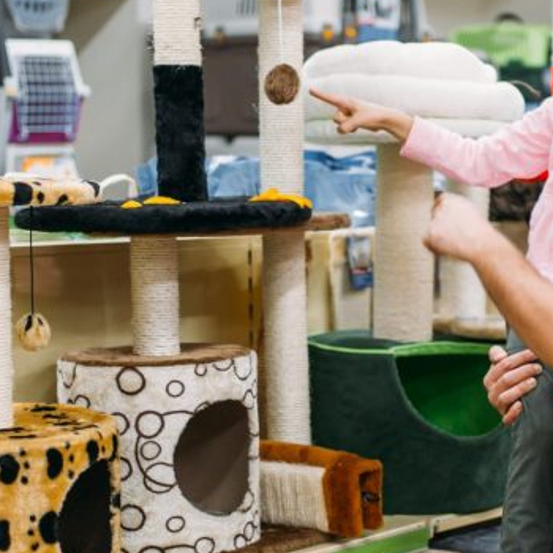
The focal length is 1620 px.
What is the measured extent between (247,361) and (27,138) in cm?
234

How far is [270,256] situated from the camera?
7.42 feet

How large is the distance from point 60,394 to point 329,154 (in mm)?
1529

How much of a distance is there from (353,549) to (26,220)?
0.62 m

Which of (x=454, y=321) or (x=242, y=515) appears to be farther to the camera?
(x=454, y=321)

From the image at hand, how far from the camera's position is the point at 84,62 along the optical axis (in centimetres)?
594

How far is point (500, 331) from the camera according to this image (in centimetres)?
259

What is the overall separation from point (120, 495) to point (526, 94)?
152 centimetres

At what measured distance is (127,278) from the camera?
2355 millimetres

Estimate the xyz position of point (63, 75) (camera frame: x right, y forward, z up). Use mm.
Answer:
(-565, 4394, 535)

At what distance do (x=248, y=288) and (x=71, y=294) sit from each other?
1.18 ft

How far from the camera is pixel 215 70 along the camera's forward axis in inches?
202

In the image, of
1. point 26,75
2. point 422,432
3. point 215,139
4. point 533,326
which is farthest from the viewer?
point 215,139

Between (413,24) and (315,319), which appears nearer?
(315,319)

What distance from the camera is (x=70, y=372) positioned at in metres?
2.04

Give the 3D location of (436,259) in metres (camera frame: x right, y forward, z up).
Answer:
(0.29, 2.90, 0.03)

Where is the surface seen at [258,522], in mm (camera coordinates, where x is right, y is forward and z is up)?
(-24, 2114, -322)

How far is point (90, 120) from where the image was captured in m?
5.97

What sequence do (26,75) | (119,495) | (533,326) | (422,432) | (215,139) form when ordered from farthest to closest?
(215,139)
(26,75)
(422,432)
(119,495)
(533,326)

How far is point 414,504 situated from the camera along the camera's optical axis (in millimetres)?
2328

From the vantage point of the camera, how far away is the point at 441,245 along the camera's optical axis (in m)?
1.62

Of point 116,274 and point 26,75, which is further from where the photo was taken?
point 26,75

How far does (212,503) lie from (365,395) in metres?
0.27
